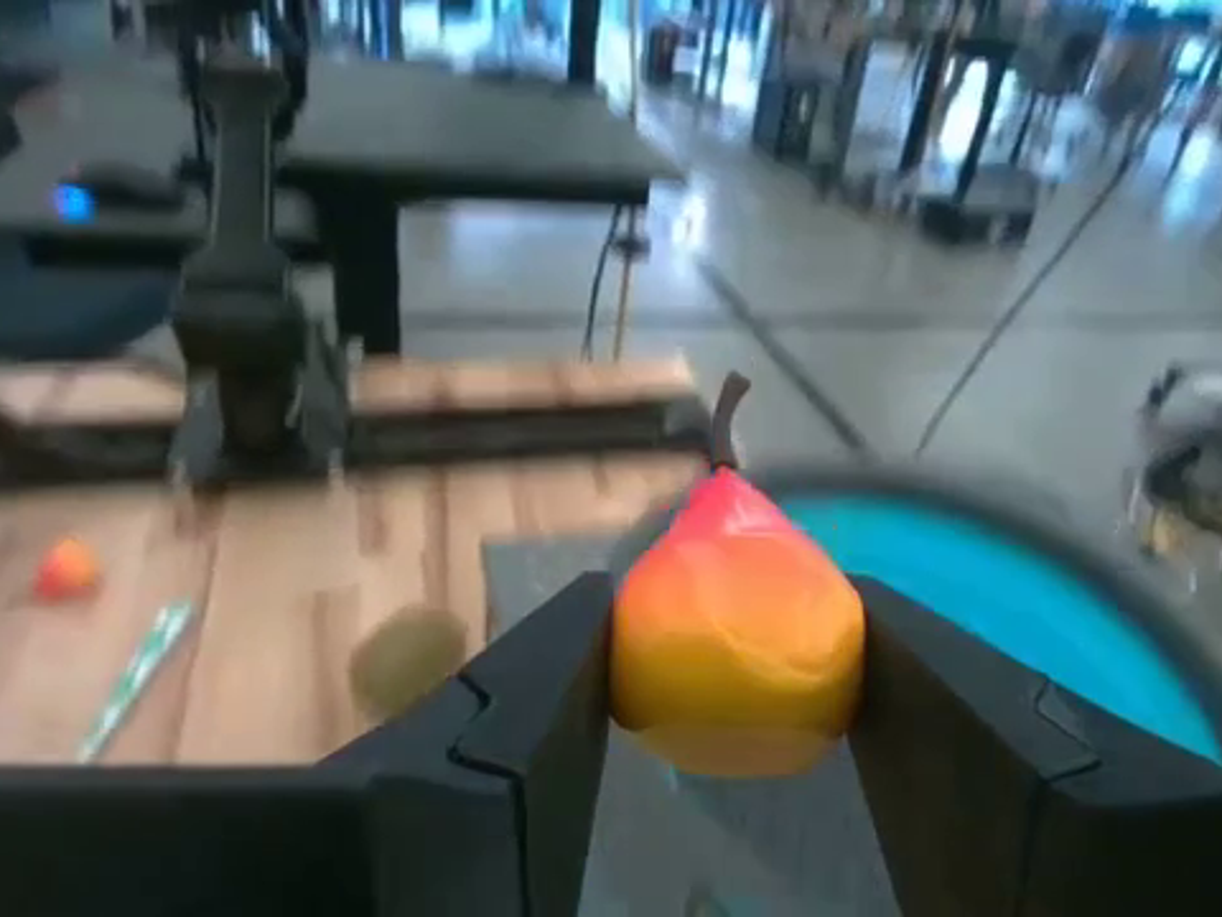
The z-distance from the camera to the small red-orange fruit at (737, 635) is 3.5 in.
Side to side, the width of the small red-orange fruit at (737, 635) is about 1.2 in.
